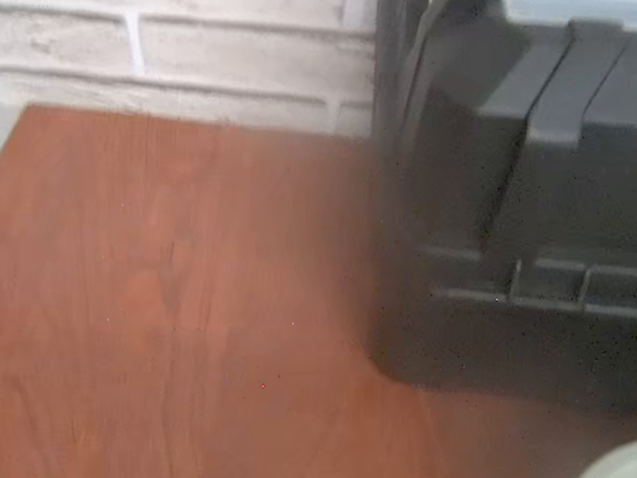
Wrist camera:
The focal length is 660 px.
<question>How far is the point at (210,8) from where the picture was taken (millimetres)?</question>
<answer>451</answer>
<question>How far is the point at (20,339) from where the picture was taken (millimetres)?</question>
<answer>359</answer>
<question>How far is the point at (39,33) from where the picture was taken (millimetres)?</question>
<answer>476</answer>
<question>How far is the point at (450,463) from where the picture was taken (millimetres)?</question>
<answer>330</answer>
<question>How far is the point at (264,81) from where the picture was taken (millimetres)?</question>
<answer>485</answer>
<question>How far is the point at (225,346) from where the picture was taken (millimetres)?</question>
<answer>367</answer>
